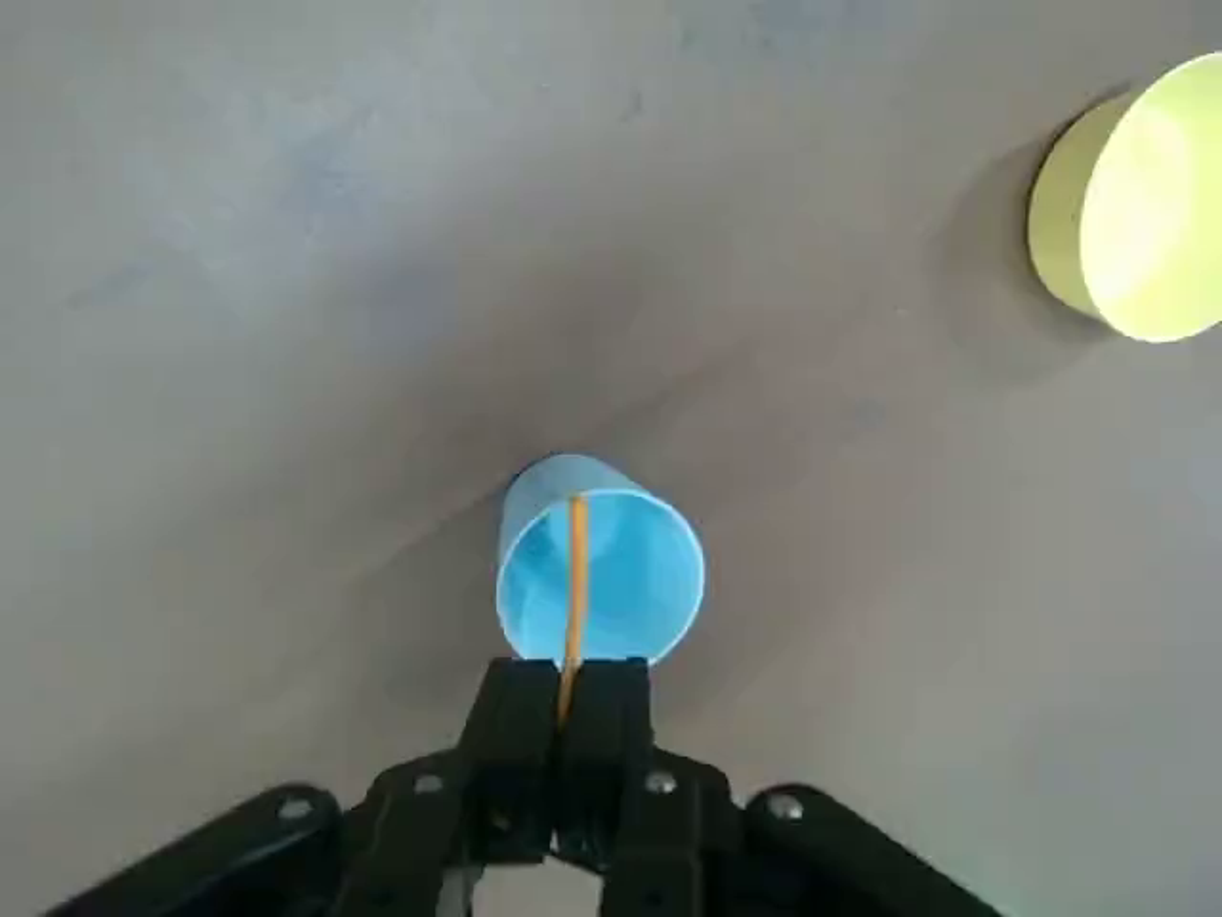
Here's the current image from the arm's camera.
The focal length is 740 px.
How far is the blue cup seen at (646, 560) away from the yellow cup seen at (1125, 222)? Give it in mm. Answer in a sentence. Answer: The distance from the blue cup seen at (646, 560) to the yellow cup seen at (1125, 222) is 292 mm.
